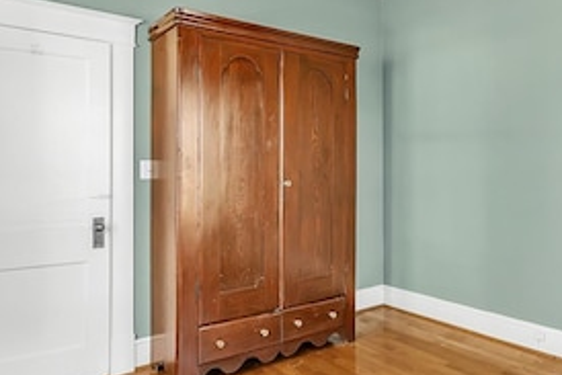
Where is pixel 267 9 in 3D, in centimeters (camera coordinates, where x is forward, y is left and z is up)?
(370, 6, 137)

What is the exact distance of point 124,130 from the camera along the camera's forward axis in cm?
314

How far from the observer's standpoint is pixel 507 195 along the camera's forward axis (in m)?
3.24

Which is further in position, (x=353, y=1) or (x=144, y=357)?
(x=353, y=1)

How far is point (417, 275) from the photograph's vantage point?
4012mm

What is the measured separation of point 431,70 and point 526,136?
1039 millimetres

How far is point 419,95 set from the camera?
3941 millimetres

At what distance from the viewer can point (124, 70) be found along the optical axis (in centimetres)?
312

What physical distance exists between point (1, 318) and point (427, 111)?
3.14 meters

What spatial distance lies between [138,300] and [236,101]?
1385mm

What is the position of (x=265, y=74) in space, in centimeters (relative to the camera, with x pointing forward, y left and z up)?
(307, 6, 72)

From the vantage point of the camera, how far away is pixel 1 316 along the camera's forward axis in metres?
2.87

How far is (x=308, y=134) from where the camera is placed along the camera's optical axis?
3.26 metres

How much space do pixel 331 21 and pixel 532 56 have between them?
1.70 m

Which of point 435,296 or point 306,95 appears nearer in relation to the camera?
point 306,95

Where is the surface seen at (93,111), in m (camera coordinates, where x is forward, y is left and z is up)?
(3.05, 1.05, 0.46)

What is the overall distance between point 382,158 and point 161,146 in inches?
82.1

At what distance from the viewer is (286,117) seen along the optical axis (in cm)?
317

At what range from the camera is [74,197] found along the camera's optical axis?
3.02m

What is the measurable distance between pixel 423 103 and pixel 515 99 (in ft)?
2.88
